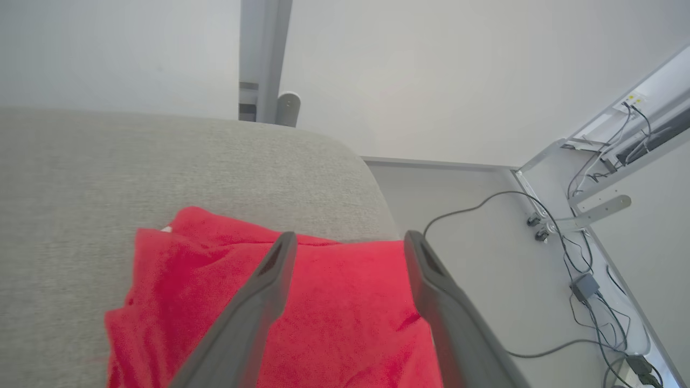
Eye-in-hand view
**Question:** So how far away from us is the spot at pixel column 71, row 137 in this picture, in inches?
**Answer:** 8.9in

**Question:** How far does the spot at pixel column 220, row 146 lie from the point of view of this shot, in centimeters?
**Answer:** 28.1cm

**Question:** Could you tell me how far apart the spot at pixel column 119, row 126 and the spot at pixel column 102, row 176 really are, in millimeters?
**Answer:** 64mm

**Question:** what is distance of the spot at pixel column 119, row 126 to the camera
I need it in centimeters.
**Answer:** 25.1cm

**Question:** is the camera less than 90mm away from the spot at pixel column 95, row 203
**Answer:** No

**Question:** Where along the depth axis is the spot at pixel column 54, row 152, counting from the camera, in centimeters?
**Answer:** 21.2cm

